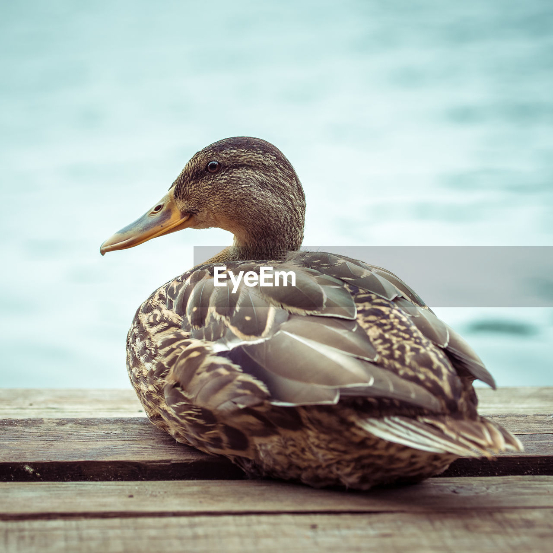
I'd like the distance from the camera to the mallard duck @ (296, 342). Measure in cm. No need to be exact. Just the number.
47
